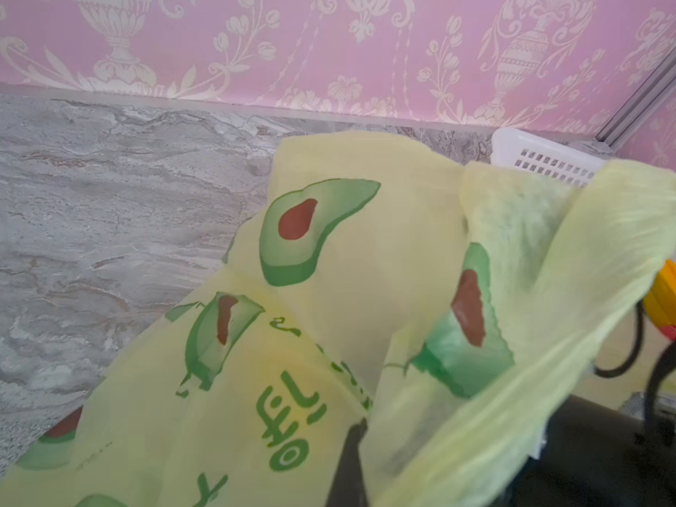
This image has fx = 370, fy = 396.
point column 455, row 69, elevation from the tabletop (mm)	77
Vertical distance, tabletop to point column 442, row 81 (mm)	55
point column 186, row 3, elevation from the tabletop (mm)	102
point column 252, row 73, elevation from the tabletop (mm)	31
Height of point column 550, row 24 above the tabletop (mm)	164
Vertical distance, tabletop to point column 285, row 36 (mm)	84
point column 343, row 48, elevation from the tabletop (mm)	81
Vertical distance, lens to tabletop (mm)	316
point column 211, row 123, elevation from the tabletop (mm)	0
